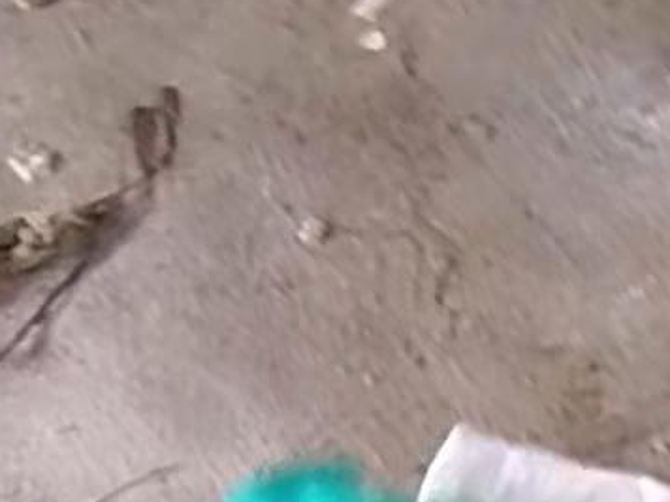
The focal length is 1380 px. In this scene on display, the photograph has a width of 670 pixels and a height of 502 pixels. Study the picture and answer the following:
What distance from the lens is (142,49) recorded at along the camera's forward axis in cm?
183.3

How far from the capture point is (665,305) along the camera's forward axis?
69.74 inches

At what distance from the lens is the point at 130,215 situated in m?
1.733

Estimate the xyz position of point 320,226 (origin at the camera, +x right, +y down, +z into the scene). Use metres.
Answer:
(-0.018, -0.031, 1.735)

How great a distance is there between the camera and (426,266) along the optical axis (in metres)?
1.756

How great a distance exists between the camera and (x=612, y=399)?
169.2 cm

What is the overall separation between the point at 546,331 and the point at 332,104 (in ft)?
1.339

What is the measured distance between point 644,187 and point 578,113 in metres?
0.132

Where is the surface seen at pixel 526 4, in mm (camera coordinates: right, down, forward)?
(284, -369, 2091)

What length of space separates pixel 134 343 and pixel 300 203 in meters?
0.299

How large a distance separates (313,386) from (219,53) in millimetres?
573

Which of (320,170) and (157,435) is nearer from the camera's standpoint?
(157,435)

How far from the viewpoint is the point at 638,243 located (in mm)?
1818

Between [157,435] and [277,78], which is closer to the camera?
[157,435]

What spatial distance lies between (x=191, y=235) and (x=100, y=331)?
6.88 inches

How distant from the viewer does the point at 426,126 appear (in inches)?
72.76

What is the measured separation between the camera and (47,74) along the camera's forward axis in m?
1.824

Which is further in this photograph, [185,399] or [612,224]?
[612,224]

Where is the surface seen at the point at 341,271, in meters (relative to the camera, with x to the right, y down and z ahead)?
(0.008, 0.026, 1.710)

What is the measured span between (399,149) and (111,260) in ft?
1.357

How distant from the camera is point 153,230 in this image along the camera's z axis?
1.722 metres
